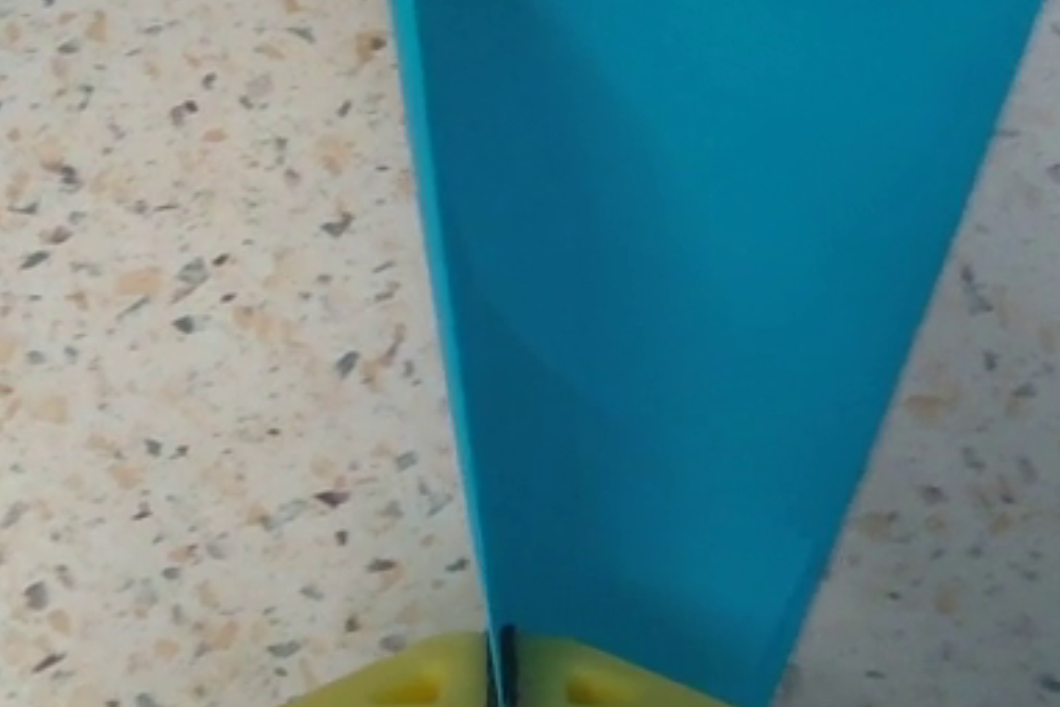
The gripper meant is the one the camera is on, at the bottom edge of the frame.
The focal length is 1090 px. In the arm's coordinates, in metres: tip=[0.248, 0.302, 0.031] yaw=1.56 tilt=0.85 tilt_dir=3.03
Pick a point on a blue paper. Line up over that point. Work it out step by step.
Blue paper: pixel (694, 335)
Spot straight below the gripper: (483, 703)
Offset right in the picture: about 0.024 m
Offset up in the picture: about 0.038 m
Picture right, in the arm's axes = (cos(yaw), sin(yaw)) = (cos(1.56), sin(1.56)) = (0.011, 1.000)
Picture up, in the arm's axes = (-sin(yaw), cos(yaw)) = (-1.000, 0.011)
Move = offset right * picture right + offset up * picture up = 0.024 * (0.011, 1.000) + 0.038 * (-1.000, 0.011) = (-0.038, 0.024) m
New position = tip + move = (0.248, 0.302) + (-0.038, 0.024) = (0.210, 0.326) m
Distance to move = sqrt((-0.038)^2 + 0.024^2) = 0.045 m
Lined up before the move (within 0.02 m)? 0.045 >= 0.02, so no
